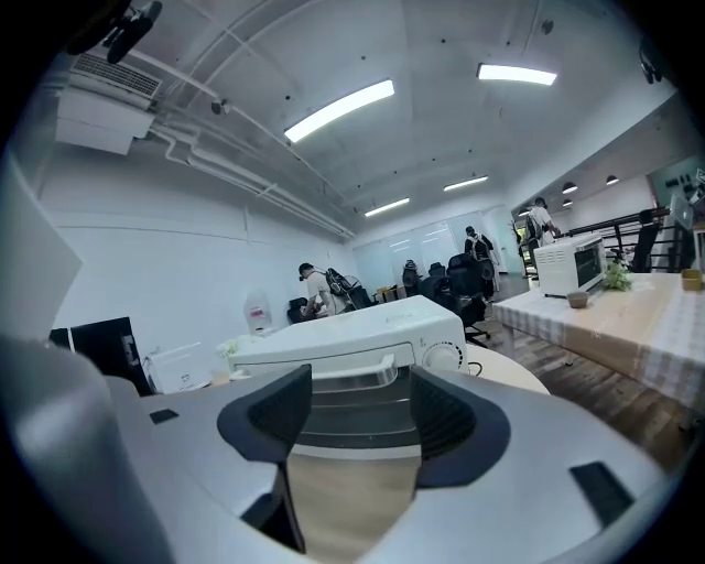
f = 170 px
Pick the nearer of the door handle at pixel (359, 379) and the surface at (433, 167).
the door handle at pixel (359, 379)
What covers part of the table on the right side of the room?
A checked tablecloth.
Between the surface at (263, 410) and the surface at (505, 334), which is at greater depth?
the surface at (505, 334)
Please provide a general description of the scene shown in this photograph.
The photograph shows a wide-angle view of a bright indoor room with white walls, long ceiling lights and a wood-look floor. A gripper with dark finger pads is in the foreground, facing a white oven-like appliance on a table. Several people and black office chairs are visible in the background, and a table with a checked cloth stands on the right.
